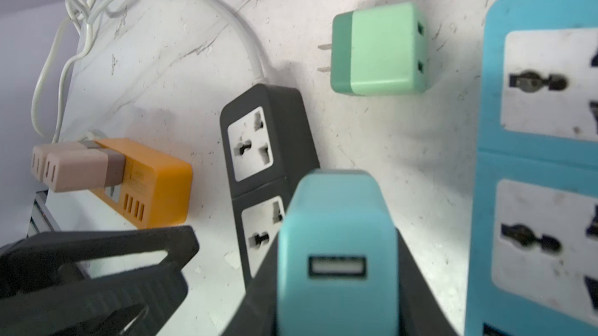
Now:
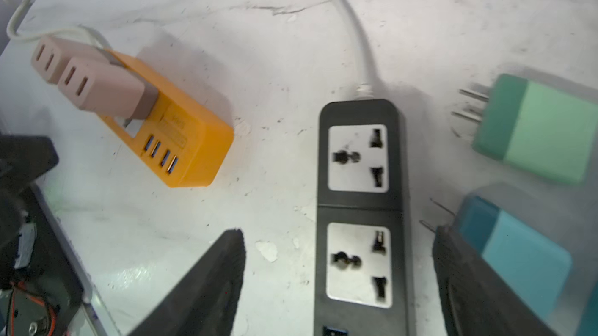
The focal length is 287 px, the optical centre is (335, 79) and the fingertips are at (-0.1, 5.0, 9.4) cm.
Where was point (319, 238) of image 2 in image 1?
[238, 227]
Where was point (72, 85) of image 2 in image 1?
[49, 175]
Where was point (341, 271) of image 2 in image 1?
[257, 249]
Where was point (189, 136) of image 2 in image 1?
[147, 183]
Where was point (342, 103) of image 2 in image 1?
[232, 103]
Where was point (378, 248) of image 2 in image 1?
[277, 217]
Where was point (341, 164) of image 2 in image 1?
[241, 155]
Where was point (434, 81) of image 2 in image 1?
[313, 49]
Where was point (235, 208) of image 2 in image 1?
[204, 232]
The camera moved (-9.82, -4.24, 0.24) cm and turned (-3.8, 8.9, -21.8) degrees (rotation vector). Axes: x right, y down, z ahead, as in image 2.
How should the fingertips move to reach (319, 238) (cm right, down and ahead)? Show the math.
Same point in image 1: (238, 227)
Lens distortion: small
Without the rotation = (238, 227) rotated by (3.8, -8.9, 21.8) degrees = (141, 158)
Disparity in x = 141 - 319 = -178 px
Pixels from centre = 141 - 335 = -194 px
Depth = (focal length * move right - pixels from centre * move ahead) / disparity = (287 * (-9.82) - (-194) * 0.24) / (-178) = (-2818.34 - (-46.56)) / (-178) = -2771.78 / (-178) = 15.6 cm
Right of the camera ~ -0.9 cm
Down from the camera ~ 8.1 cm
Offset = (right, down, depth) - fingertips = (-0.9, 8.1, 15.6) - (-0.1, 5.0, 9.4) = (-0.8, 3.1, 6.2) cm
Between the fingers? no
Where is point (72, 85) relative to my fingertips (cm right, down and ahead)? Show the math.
Same point in image 1: (49, 175)
Lens distortion: small
Without the rotation = (49, 175) rotated by (3.8, -8.9, 21.8) degrees = (-70, 29)
Disparity in x = -70 - 72 = -142 px
Pixels from centre = -70 - 335 = -405 px
Depth = (focal length * move right - pixels from centre * move ahead) / disparity = (287 * (-9.82) - (-405) * 0.24) / (-142) = (-2818.34 - (-97.2)) / (-142) = -2721.14 / (-142) = 19.2 cm
Right of the camera = (x - centre x) * depth / focal length = (72 - 335) * 19.2 / 287 = -17.6 cm
Down from the camera = (y - centre y) * depth / focal length = (85 - 79) * 19.2 / 287 = 0.4 cm
Offset = (right, down, depth) - fingertips = (-17.6, 0.4, 19.2) - (-0.1, 5.0, 9.4) = (-17.5, -4.6, 9.8) cm
Between the fingers? no
